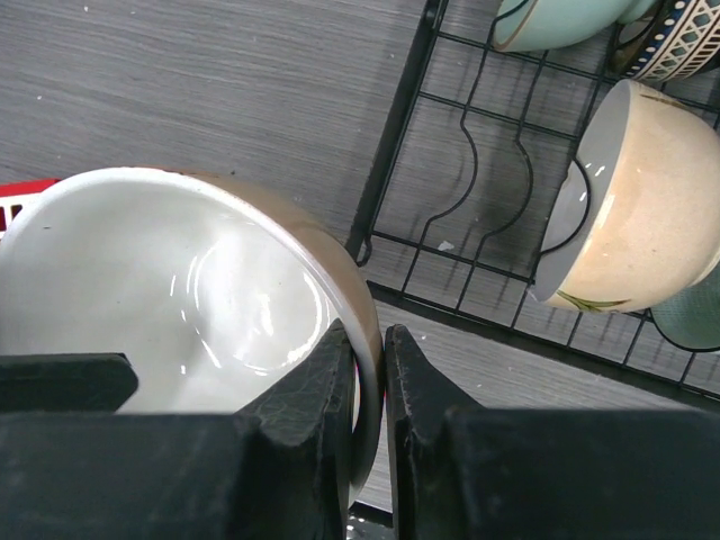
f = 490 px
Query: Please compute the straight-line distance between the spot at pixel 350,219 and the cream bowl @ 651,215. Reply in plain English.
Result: Approximately 0.190 meters.
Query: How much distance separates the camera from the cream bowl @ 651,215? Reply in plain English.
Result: It's 0.189 meters away.
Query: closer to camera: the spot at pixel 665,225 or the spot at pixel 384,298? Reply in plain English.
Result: Going with the spot at pixel 665,225.
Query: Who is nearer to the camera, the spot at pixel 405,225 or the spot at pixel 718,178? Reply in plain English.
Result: The nearer one is the spot at pixel 718,178.
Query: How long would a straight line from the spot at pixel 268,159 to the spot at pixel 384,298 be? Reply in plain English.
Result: Roughly 0.125 meters in a straight line.
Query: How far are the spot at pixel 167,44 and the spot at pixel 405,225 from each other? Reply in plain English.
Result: That's roughly 0.212 meters.
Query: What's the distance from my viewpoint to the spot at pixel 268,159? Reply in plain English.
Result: 0.340 meters from the camera.
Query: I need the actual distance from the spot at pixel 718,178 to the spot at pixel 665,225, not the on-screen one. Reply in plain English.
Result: roughly 0.032 meters
